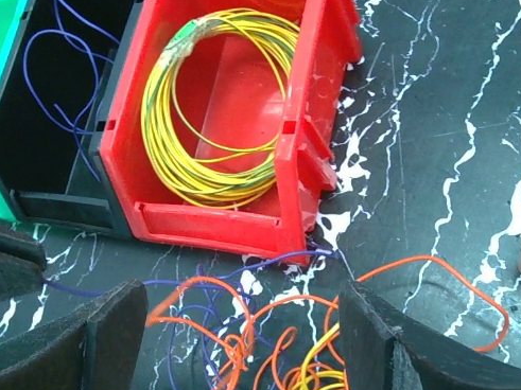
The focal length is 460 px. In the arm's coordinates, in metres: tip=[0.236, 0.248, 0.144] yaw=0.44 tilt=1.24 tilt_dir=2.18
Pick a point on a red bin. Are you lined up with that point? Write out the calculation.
Red bin: pixel (235, 107)
Going straight down, the gripper lands at: (346, 334)
Error right in the picture ≈ -0.067 m
Error up in the picture ≈ 0.163 m
Picture right, in the arm's axes = (cos(yaw), sin(yaw)) = (cos(0.44), sin(0.44)) = (0.905, 0.426)
Picture up, in the arm's axes = (-sin(yaw), cos(yaw)) = (-0.426, 0.905)
Move = error right × picture right + error up × picture up = -0.067 × (0.905, 0.426) + 0.163 × (-0.426, 0.905) = (-0.130, 0.119) m
Goal = tip + move = (0.236, 0.248) + (-0.130, 0.119) = (0.106, 0.367) m
Length of the move = √((-0.130)² + 0.119²) = 0.176 m
Lined up (within 0.02 m)? 0.176 ≥ 0.02, so no
